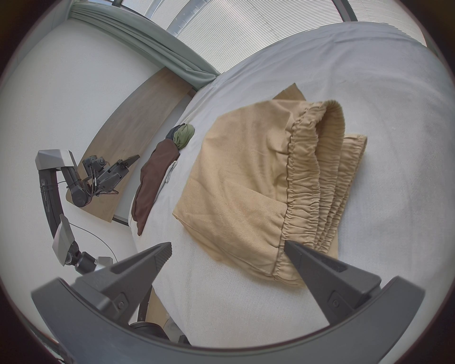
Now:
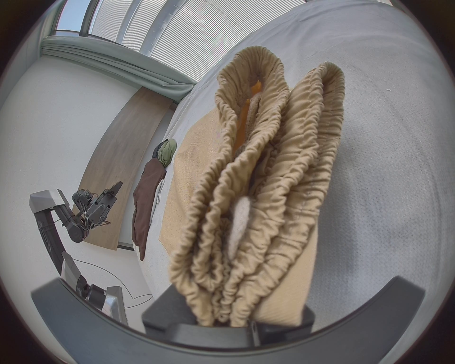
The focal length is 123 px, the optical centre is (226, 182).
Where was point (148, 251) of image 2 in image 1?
[149, 227]
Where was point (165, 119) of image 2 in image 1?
[181, 103]
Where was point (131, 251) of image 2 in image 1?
[124, 225]
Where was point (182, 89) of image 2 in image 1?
[204, 78]
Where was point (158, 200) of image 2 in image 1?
[167, 180]
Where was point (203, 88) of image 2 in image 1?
[229, 81]
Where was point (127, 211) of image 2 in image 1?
[128, 186]
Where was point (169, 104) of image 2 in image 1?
[188, 90]
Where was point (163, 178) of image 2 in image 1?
[176, 159]
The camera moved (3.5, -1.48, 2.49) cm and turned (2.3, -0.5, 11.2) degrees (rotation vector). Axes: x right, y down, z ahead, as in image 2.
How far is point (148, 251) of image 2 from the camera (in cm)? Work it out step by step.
Same point in image 1: (149, 227)
Lens distortion: too large to triangulate
Estimated depth ≈ 33.0 cm
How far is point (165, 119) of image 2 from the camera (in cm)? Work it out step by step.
Same point in image 1: (181, 103)
Lens distortion: too large to triangulate
Estimated depth ≈ 106.6 cm
